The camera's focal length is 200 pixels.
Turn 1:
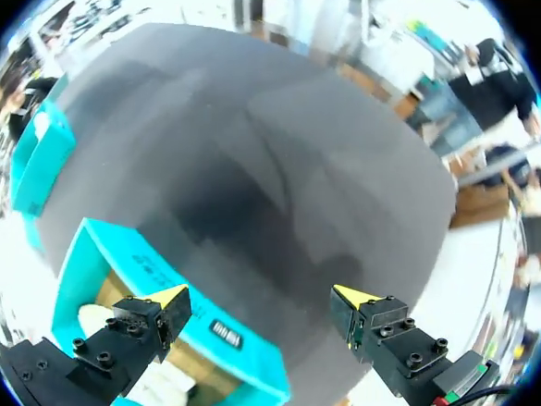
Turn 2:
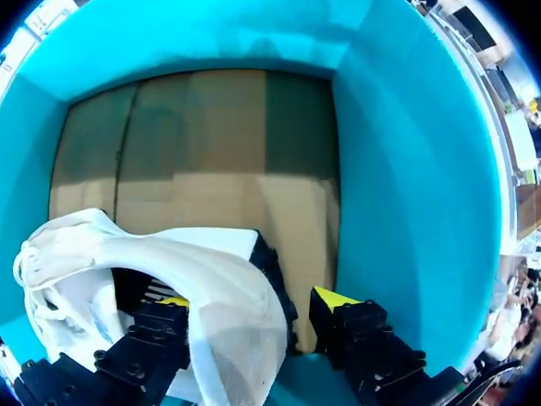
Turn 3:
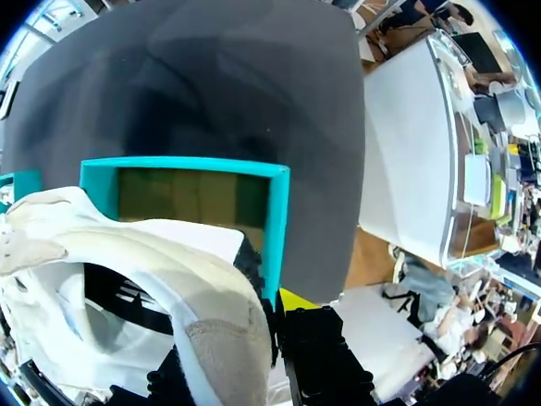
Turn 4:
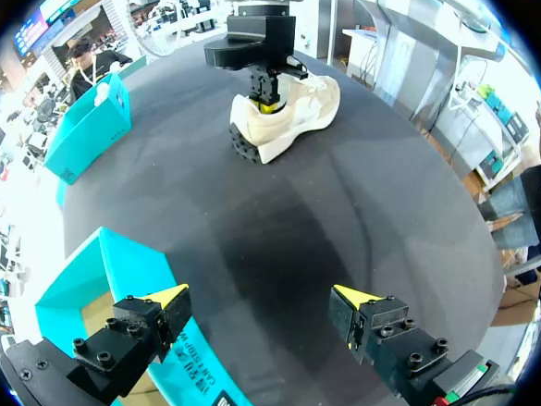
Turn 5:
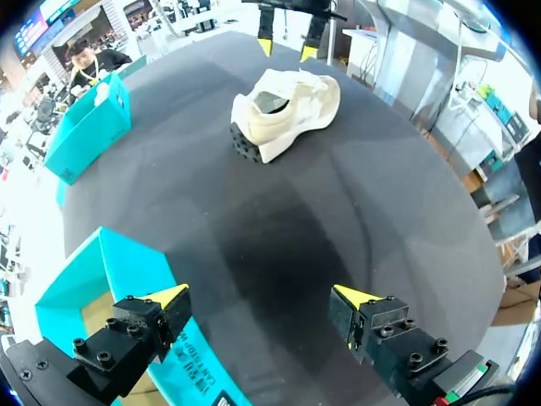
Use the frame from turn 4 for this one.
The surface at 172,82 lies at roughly 53 cm from the camera.
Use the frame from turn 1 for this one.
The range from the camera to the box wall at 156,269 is 25 cm.
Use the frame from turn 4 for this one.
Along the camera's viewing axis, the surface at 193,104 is 45 cm out.
